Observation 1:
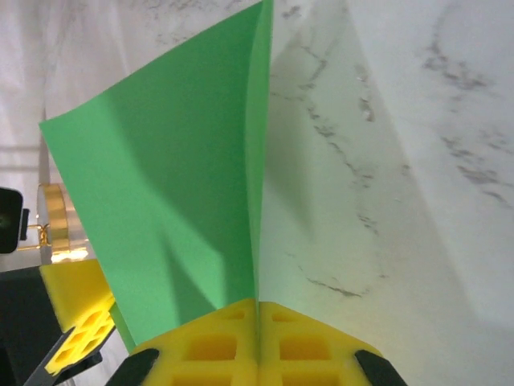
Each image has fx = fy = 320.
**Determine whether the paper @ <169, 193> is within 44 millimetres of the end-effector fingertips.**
no

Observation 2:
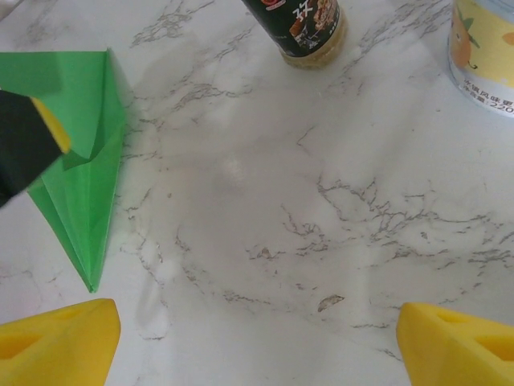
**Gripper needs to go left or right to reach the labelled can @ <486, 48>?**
My answer: right.

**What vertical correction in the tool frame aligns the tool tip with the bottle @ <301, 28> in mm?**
81 millimetres up in the wrist view.

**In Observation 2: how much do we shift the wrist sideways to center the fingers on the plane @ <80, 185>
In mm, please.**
It comes to 139 millimetres left.

